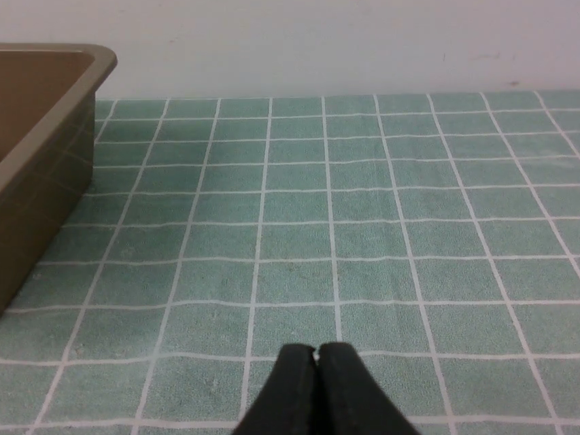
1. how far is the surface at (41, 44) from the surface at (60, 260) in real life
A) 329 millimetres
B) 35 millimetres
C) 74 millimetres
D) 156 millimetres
D
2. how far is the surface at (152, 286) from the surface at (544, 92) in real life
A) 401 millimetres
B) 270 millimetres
A
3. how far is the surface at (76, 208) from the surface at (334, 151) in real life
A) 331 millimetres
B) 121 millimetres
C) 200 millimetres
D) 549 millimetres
C
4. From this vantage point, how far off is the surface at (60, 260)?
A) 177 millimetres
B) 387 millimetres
B
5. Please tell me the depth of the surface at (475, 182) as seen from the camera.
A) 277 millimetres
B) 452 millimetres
B
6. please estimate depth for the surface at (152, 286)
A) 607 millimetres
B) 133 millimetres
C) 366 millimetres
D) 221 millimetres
C
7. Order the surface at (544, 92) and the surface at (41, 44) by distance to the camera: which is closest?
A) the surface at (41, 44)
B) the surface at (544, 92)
A
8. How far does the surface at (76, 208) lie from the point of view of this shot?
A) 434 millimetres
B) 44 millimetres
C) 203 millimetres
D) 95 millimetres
A
